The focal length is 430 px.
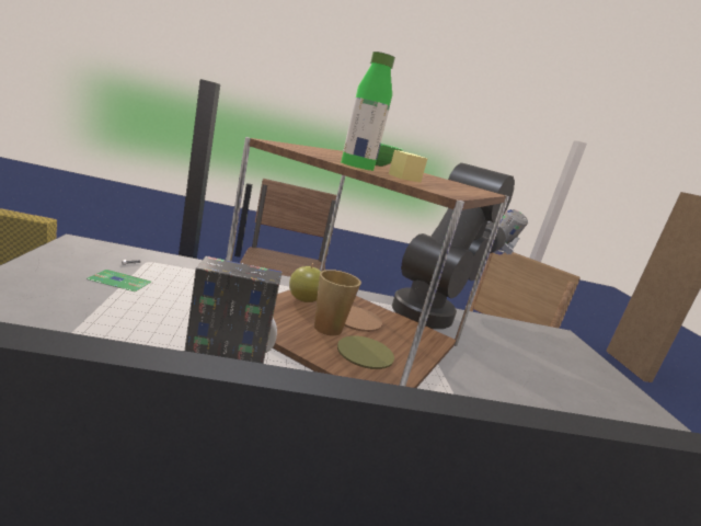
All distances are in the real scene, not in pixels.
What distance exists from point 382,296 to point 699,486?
733 millimetres

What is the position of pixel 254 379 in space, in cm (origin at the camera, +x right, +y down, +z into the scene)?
(-4.7, 5.7, 21.0)

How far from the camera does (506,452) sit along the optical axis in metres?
0.231

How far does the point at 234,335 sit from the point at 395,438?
1.018 ft

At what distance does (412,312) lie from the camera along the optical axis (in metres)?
0.856

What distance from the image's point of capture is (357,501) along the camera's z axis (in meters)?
0.234

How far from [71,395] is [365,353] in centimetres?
50.3

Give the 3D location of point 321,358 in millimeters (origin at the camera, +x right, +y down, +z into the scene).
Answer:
(-43, 141, 634)

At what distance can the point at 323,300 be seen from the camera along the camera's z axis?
0.689 m

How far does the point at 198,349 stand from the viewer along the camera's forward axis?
0.494m

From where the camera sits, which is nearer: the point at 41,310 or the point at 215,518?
the point at 215,518

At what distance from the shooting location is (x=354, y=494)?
0.232m

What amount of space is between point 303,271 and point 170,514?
0.574 metres

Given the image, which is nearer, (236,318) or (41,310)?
(236,318)

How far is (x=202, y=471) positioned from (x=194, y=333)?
0.944 feet

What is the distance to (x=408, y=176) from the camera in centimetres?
56.8

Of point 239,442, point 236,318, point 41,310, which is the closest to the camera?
point 239,442

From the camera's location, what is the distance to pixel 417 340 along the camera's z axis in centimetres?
52.7

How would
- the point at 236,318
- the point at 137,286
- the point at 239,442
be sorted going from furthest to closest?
the point at 137,286, the point at 236,318, the point at 239,442

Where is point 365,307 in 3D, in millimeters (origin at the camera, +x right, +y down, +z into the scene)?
(29, 88, 856)

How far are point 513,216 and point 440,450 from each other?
0.990 meters

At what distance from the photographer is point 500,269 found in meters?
2.048
